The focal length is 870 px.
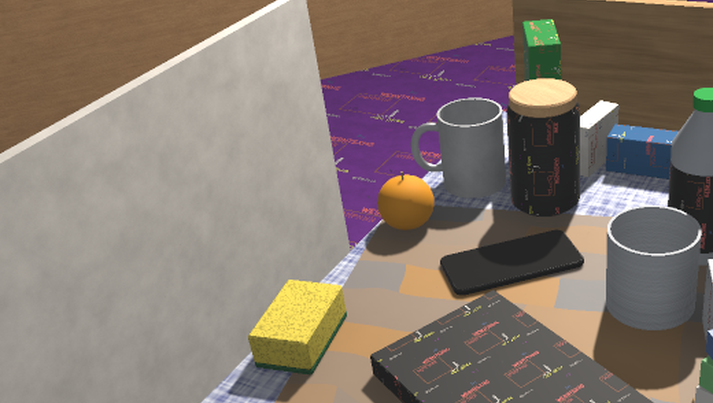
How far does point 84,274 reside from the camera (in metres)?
1.096

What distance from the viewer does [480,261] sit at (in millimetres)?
942

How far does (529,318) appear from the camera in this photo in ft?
2.693

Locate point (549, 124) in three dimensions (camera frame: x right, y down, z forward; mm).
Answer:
(212, -85, 947)

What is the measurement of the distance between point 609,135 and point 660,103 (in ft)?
0.824

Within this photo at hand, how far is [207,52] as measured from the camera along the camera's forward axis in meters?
1.216

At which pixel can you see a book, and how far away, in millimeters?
(512,391), 741 millimeters

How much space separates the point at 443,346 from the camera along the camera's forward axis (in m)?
0.806

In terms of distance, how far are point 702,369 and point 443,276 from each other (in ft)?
1.242

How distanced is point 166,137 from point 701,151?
2.233ft

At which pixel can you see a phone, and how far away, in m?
(510, 262), 0.932 m

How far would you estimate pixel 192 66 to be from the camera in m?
1.196

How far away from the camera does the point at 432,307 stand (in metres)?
0.897

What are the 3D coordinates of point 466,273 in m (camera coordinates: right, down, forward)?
(0.118, 0.077, 0.926)

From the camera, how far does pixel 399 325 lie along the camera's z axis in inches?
34.66
